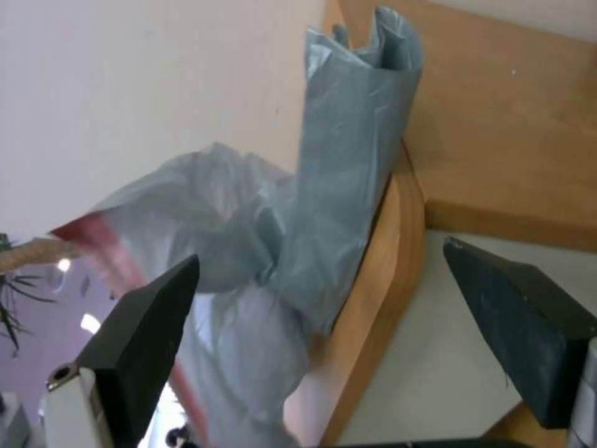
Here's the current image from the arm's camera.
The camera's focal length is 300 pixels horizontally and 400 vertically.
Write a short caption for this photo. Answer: Grey plastic bag beside wooden furniture, seen between gripper fingers
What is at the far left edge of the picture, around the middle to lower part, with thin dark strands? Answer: It looks like a plant with thin, spiky dark leaves.
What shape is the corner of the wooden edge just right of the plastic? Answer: The corner of the wooden edge is rounded.
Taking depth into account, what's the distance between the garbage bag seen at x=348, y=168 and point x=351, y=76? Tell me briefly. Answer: 1.4 inches or so.
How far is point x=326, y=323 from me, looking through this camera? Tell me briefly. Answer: Maybe 8.2 inches.
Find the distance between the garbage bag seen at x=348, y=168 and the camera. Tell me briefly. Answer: Roughly 6.1 inches.
